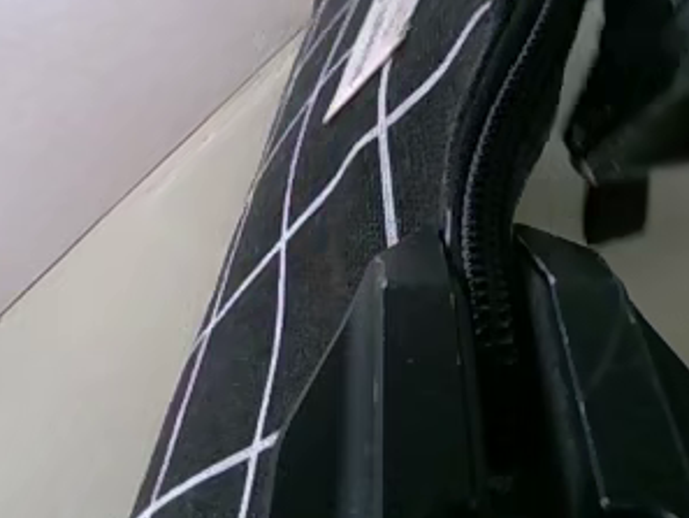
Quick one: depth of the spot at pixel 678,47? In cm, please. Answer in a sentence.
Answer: Looking through the camera, the spot at pixel 678,47 is about 11.7 centimetres away.
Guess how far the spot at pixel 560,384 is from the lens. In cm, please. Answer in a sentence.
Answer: The distance between the lens and the spot at pixel 560,384 is 7.0 centimetres.
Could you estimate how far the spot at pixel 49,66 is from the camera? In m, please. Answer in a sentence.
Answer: The spot at pixel 49,66 lies at roughly 0.310 metres from the camera.
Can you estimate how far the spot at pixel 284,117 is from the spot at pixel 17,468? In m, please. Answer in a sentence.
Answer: Between the spot at pixel 17,468 and the spot at pixel 284,117, the distance is 0.101 metres.
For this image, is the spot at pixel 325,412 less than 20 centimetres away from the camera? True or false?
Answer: True
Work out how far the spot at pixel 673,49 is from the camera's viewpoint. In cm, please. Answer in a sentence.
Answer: In camera coordinates, the spot at pixel 673,49 has a depth of 11.8 centimetres.
